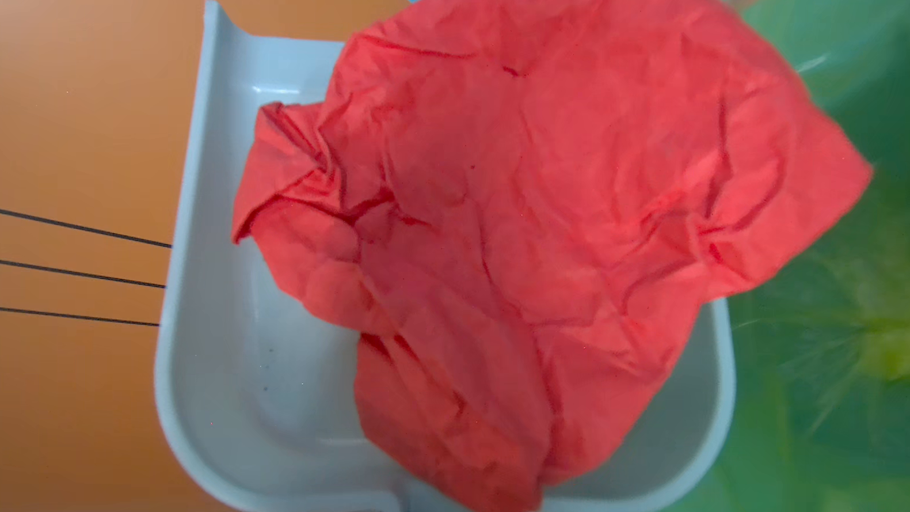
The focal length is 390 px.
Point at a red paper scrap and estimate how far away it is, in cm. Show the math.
Position in the image: (538, 219)
Endpoints: (392, 17), (672, 369)
Size in pixels = √((672 - 392)² + (369 - 17)²) = 450 px
Real size ≈ 9.7 cm
Distance = focal length · real size / size in pixels = 390 · 9.7 / 450 = 8.4 cm
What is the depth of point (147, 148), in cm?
23.6
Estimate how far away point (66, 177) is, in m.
0.23
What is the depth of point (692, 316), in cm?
7.4
